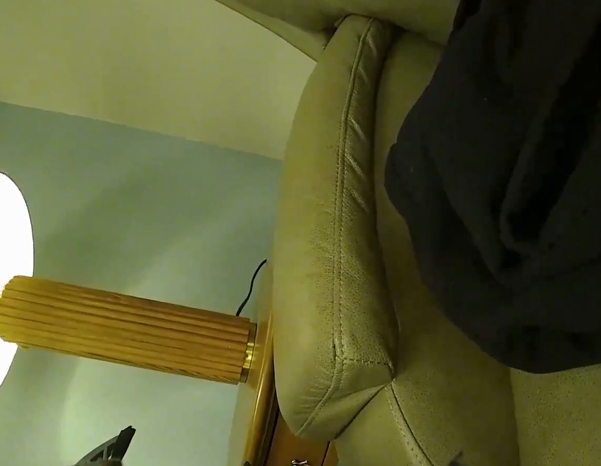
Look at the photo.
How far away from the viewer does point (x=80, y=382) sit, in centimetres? 112.2cm
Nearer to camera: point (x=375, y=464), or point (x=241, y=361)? point (x=375, y=464)
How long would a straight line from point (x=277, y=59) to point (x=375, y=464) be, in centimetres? 118.3cm
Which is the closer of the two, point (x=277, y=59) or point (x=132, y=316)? point (x=132, y=316)
